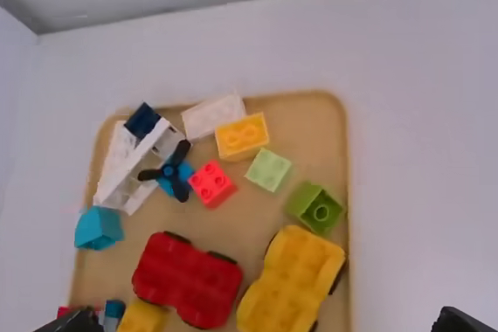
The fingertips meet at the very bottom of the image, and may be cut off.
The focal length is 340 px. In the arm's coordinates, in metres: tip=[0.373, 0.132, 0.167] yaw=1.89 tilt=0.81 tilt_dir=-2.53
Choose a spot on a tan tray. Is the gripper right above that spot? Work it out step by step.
Tan tray: pixel (313, 120)
Where the gripper would land: (333, 316)
Error right in the picture ~ -0.007 m
Error up in the picture ~ 0.175 m
Picture right, in the arm's axes = (cos(yaw), sin(yaw)) = (cos(1.89), sin(1.89)) = (-0.314, 0.949)
Picture up, in the arm's axes = (-sin(yaw), cos(yaw)) = (-0.949, -0.314)
Move = error right * picture right + error up * picture up = -0.007 * (-0.314, 0.949) + 0.175 * (-0.949, -0.314) = (-0.164, -0.062) m
Target = tip + move = (0.373, 0.132) + (-0.164, -0.062) = (0.209, 0.070) m
Distance to move = sqrt((-0.164)**2 + (-0.062)**2) = 0.175 m
Lined up (within 0.02 m)? 0.175 >= 0.02, so no
